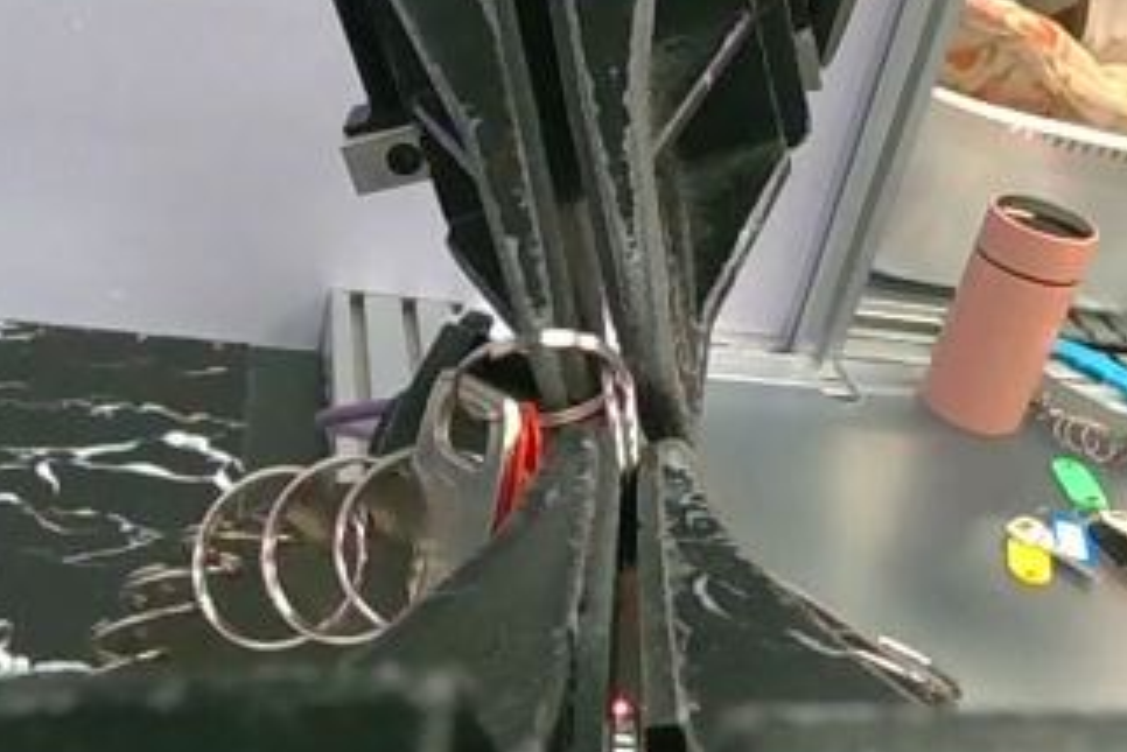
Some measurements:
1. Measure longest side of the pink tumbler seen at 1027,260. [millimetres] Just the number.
141
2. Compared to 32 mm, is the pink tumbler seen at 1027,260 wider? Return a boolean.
true
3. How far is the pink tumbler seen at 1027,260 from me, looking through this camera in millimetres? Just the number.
772
